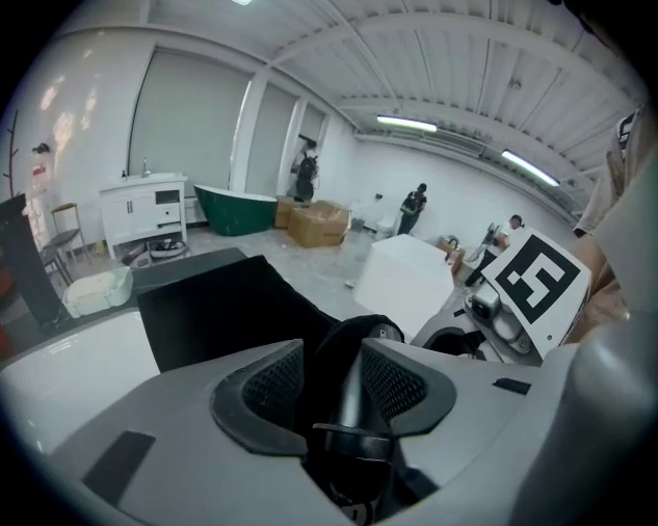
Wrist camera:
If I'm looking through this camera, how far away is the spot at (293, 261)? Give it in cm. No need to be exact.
195 cm.
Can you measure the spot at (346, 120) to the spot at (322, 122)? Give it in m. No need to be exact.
0.79 m.
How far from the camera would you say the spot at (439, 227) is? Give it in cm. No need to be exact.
333 cm.
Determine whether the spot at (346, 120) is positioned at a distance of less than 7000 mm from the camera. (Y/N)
Y.
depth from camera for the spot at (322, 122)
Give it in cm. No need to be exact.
296 cm.
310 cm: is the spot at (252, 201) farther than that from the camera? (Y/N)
N.
